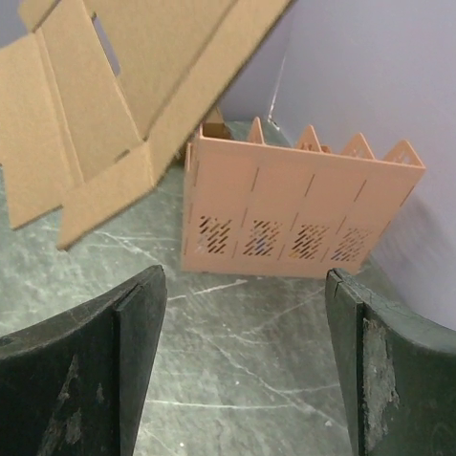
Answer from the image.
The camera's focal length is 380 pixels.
When adding a border on one side to centre the paper box seen at (110, 96), which side is left without a border, left or right?
Right
If this photo were printed on thin paper and viewed from the printed side, on which side would the paper box seen at (110, 96) be: left or right?
Left
Moving sideways at a steady speed, the crate seen at (301, 210) would exit the picture quickest by heading which way, left or right?
Right
If this image were displayed mirrored, would the part of the crate seen at (301, 210) show up on the left or right half?
Left
